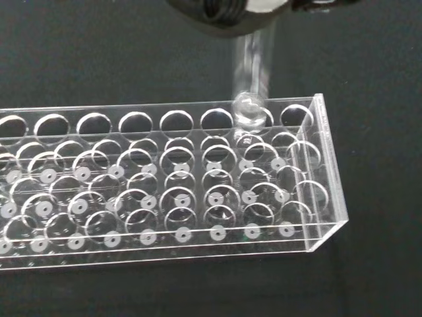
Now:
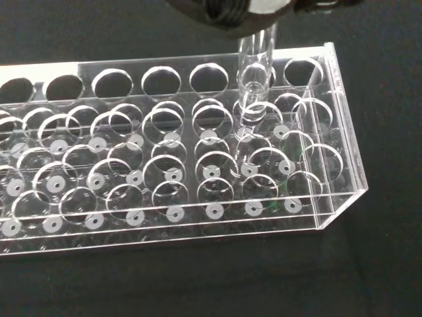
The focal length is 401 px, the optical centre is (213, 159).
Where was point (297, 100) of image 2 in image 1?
[292, 138]
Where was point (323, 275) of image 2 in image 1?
[312, 293]
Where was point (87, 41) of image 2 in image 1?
[109, 80]
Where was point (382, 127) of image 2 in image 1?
[368, 163]
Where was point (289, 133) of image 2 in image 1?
[284, 167]
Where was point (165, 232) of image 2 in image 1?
[174, 251]
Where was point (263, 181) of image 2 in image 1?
[261, 209]
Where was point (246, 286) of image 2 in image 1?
[244, 301]
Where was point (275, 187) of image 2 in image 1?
[272, 216]
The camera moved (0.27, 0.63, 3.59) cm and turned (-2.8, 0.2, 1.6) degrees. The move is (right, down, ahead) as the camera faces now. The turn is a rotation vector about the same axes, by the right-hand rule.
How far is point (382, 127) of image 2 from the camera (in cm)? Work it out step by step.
In image 1: (368, 163)
Lens distortion: small
Corrected for the turn = (368, 163) rotated by (2.8, -0.2, -1.6) degrees = (366, 139)
Disparity in x = 366 - 382 = -16 px
Pixels from centre = 366 - 213 = 153 px
Depth = (focal length * move right - pixels from centre * move ahead) / disparity = (401 * 0.27 - 153 * 3.59) / (-16) = (108.27 - 549.27) / (-16) = -441 / (-16) = 27.6 cm
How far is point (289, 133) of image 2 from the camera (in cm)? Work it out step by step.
In image 1: (284, 167)
Lens distortion: small
Corrected for the turn = (284, 167) rotated by (2.8, -0.2, -1.6) degrees = (283, 145)
Disparity in y = 145 - 133 = 12 px
Pixels from centre = 145 - 159 = -14 px
Depth = (focal length * move down - pixels from centre * move ahead) / disparity = (401 * 0.63 - (-14) * 3.59) / 12 = (252.63 - (-50.26)) / 12 = 302.89 / 12 = 25.2 cm
